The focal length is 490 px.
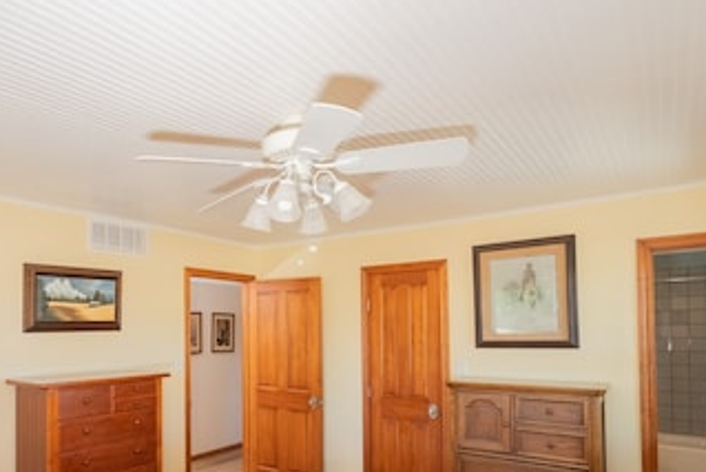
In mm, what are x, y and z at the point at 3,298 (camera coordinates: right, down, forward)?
(-2187, 378, 2676)

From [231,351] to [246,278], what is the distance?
1.77m

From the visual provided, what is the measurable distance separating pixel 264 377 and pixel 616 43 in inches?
144

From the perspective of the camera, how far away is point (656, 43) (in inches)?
71.0

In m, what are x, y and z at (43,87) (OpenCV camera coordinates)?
(-1.08, -0.50, 1.63)

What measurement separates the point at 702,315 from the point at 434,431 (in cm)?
350

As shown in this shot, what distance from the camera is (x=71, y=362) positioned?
9.89 ft

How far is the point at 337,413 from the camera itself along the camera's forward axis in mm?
4188

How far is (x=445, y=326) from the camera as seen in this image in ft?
12.8

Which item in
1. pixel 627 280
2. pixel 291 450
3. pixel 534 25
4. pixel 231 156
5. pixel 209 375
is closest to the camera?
pixel 534 25

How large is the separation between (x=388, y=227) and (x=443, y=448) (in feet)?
5.79

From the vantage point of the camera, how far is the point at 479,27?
1597 mm

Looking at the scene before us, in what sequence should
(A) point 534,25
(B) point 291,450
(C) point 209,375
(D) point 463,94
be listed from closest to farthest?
1. (A) point 534,25
2. (D) point 463,94
3. (B) point 291,450
4. (C) point 209,375

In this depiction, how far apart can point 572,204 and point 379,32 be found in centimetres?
261

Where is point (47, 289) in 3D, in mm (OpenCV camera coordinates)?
(-2043, 350, 2926)

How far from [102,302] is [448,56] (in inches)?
109

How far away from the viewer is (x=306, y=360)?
4.27m

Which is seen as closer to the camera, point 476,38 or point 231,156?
point 476,38

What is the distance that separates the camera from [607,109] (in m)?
2.27

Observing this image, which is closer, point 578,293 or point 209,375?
point 578,293

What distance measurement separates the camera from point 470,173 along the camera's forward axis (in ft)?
9.73

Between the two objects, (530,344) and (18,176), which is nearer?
(18,176)

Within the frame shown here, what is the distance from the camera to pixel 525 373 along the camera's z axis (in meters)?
3.66
